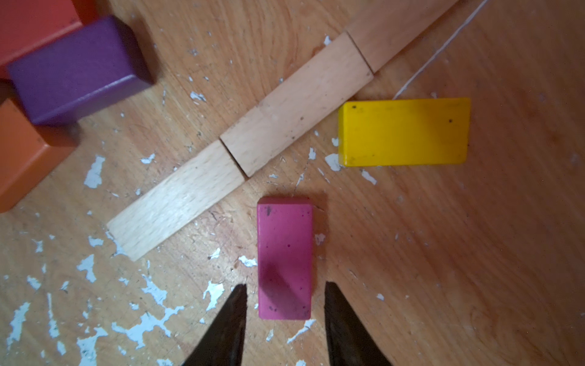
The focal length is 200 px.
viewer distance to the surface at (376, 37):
9.7 cm
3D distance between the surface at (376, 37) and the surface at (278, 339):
16.9 cm
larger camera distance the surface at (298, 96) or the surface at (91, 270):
The surface at (91, 270)
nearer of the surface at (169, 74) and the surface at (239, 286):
The surface at (239, 286)
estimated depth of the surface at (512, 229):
11.8 cm
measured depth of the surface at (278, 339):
13.1 cm
